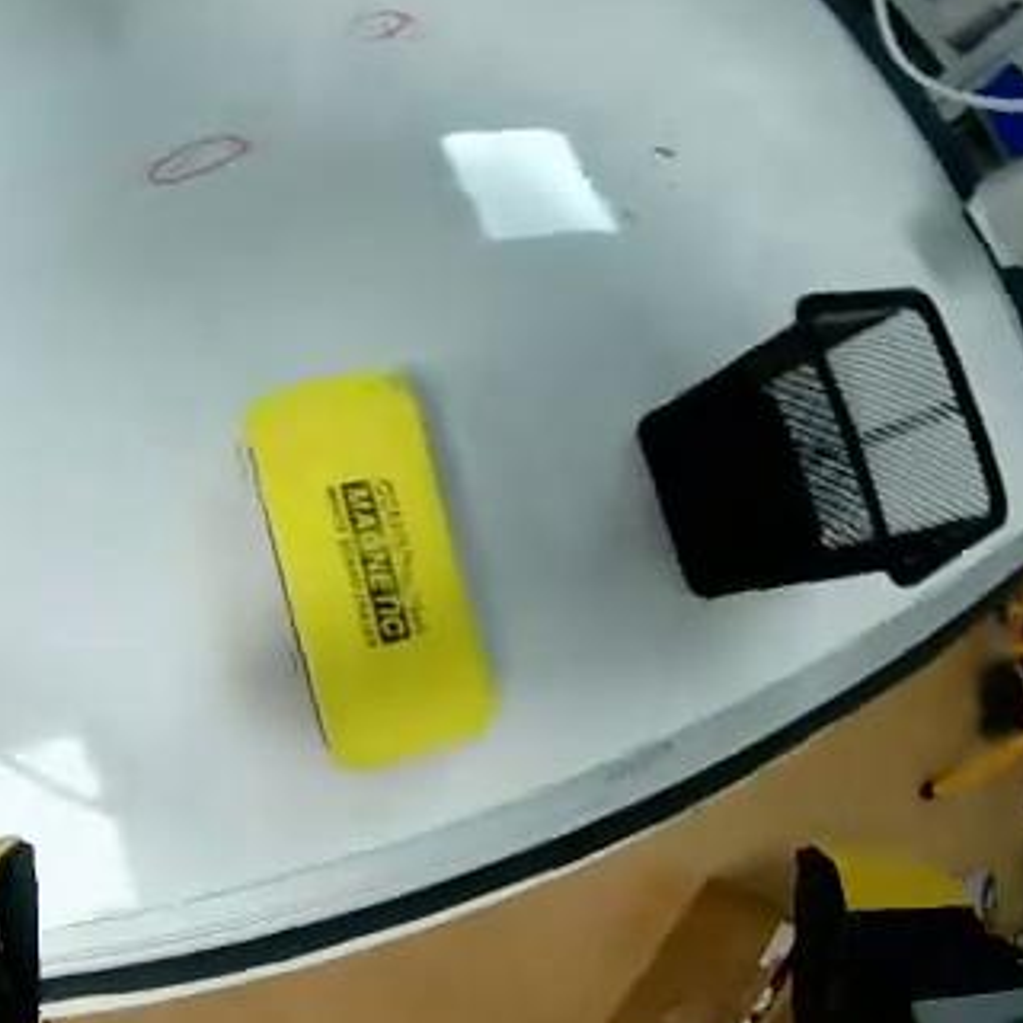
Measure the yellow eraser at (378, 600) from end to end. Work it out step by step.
True size ~ 10.6 cm
Edge pixels: (322, 383), (417, 751)
Apparent size = sqrt((417 - 322)**2 + (751 - 383)**2) = 380 px
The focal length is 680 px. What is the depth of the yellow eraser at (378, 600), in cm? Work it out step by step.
Depth = focal length * true size / apparent size = 680 * 10.6 / 380 = 19.0 cm
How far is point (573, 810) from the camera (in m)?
0.214
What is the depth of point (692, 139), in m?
0.272
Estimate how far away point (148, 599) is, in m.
0.196
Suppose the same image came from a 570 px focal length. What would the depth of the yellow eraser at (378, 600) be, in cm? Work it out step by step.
Depth = focal length * true size / apparent size = 570 * 10.6 / 380 = 15.9 cm
